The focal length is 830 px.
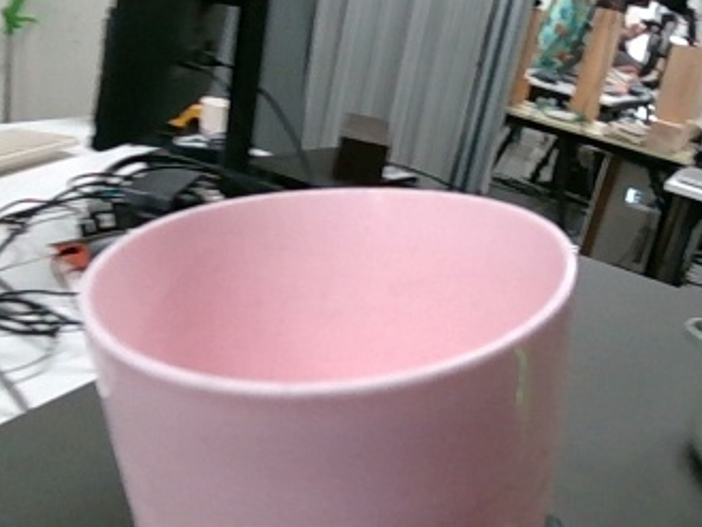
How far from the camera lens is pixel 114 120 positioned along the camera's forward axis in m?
0.868

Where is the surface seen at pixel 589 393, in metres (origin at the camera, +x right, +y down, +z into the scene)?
(0.257, 0.140, 0.869)

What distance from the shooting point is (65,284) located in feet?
2.892

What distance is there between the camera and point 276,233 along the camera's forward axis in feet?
0.484

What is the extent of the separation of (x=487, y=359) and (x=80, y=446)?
58.9 centimetres

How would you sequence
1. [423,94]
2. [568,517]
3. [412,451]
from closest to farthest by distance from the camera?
[412,451]
[568,517]
[423,94]

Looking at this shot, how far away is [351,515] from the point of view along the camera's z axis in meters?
0.092

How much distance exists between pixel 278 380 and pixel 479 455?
0.201ft

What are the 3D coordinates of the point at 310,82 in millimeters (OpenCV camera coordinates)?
(-127, -591, 2734)

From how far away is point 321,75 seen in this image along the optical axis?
2.711 meters

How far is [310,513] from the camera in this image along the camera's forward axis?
0.092 m

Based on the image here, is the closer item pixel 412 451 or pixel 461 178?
pixel 412 451

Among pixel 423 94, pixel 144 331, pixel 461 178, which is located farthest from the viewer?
pixel 423 94

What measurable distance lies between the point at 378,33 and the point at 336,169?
1.395 m

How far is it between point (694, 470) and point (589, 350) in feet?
0.807

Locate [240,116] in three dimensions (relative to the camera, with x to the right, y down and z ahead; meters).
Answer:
(-0.141, -0.190, 1.088)

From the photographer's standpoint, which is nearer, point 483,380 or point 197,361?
point 483,380

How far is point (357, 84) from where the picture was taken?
2.656m

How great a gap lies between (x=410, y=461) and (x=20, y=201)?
3.595ft

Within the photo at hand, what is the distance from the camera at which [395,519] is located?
9.4 cm

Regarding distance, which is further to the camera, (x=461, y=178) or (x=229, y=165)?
(x=461, y=178)

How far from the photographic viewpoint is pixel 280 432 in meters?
0.087
